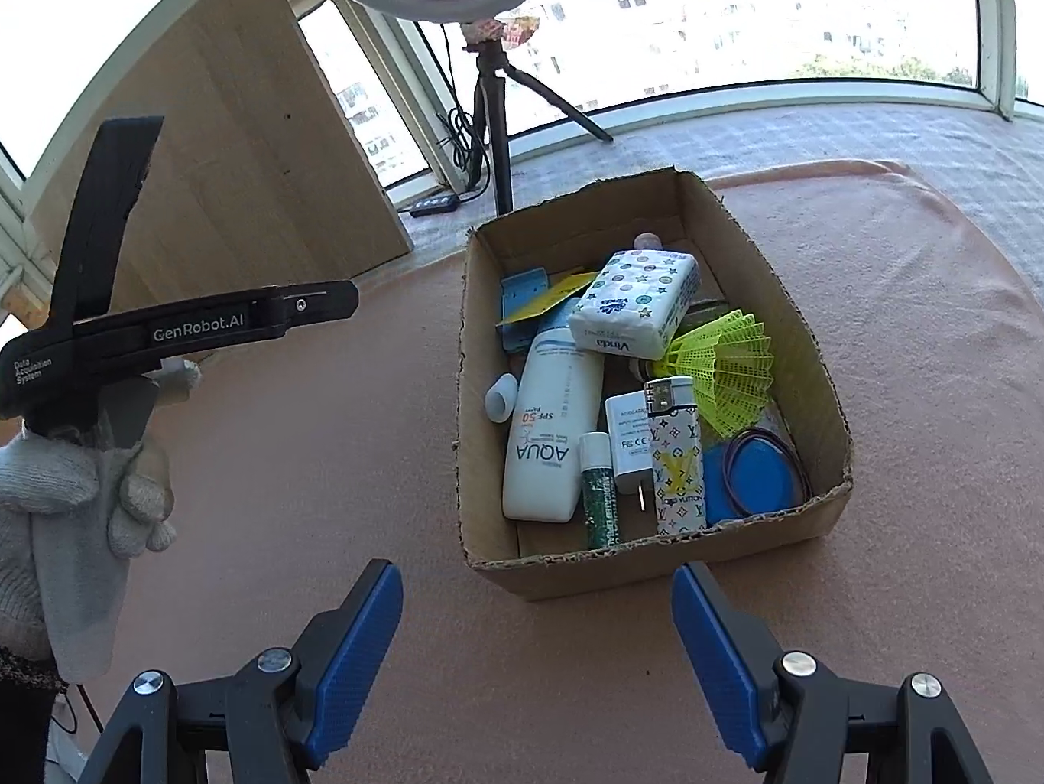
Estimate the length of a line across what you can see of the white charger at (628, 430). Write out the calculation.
Actual span ~ 5.1 cm
Endpoints: (623, 393), (637, 490)
Span in the image = sqrt((637 - 623)**2 + (490 - 393)**2) = 98 px
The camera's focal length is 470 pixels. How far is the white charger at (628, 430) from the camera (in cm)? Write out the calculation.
Distance = focal length * actual span / span in the image = 470 * 5.1 / 98 = 24.5 cm
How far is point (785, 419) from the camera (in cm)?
22.8
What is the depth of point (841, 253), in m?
0.281
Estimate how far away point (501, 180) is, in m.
0.411
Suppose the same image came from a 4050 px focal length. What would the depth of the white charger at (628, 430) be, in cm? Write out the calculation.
Distance = focal length * actual span / span in the image = 4050 * 5.1 / 98 = 210.8 cm
